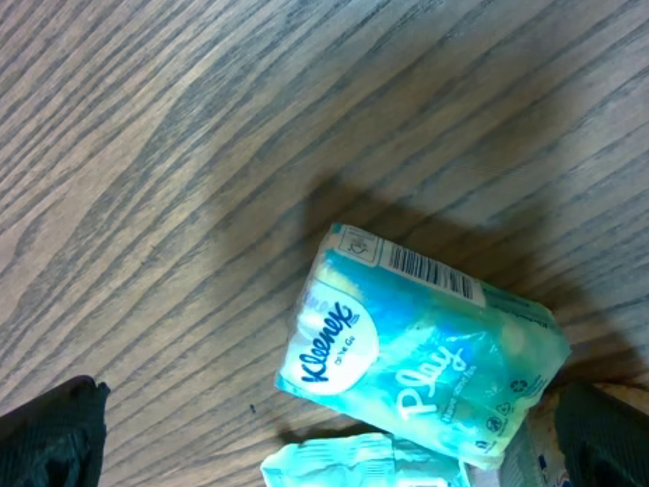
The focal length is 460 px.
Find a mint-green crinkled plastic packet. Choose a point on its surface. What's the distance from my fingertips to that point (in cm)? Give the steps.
Where the fingertips would meet: at (340, 402), depth ≈ 9.5 cm
Mint-green crinkled plastic packet: at (424, 351), depth ≈ 12.7 cm
Forward = object depth - fingertip depth = 12.7 - 9.5 = 3.2 cm
Right of the fingertips ≈ 2.3 cm
Down from the fingertips ≈ -0.2 cm
Straight-line distance = sqrt(forward^2 + right^2 + down^2) = sqrt(3.2^2 + 2.3^2 + (-0.2)^2) = 3.9 cm
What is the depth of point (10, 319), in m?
0.18
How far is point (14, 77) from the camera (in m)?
0.14
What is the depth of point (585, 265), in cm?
13.9
